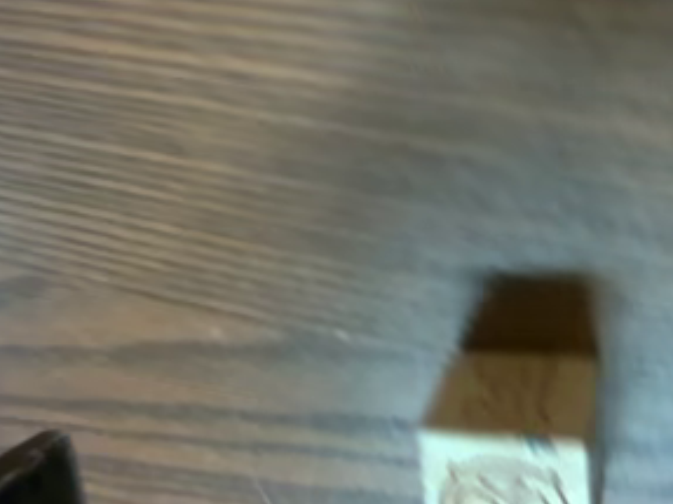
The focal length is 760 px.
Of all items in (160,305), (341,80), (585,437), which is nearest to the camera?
(585,437)

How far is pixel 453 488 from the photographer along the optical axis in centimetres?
13.7

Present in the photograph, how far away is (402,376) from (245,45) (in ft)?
0.259

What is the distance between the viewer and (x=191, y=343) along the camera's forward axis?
0.626 ft

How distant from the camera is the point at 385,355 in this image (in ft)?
0.560

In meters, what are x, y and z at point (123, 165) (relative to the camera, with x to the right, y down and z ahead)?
(-0.049, -0.020, 0.178)

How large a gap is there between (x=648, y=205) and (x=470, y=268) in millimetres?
37

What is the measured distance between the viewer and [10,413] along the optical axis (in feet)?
0.741

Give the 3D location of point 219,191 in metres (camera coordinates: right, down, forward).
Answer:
(-0.026, -0.014, 0.171)

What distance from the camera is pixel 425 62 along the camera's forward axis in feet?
0.466

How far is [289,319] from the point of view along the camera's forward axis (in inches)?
6.96

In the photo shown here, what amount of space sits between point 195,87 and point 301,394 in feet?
0.246

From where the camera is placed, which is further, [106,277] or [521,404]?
[106,277]

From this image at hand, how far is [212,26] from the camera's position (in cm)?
15.6

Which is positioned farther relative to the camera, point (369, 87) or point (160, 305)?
point (160, 305)

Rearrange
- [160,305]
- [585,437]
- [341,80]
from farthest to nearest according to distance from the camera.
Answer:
[160,305] → [341,80] → [585,437]

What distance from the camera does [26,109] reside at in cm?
18.2

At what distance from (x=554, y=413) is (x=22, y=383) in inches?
5.94

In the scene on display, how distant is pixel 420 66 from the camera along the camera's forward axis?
0.143 metres

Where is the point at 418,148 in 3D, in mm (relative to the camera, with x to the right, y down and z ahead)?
(16, -21, 149)

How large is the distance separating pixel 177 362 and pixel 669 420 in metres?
0.115

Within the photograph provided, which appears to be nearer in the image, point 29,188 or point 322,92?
point 322,92

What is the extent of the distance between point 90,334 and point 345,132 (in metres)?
0.092
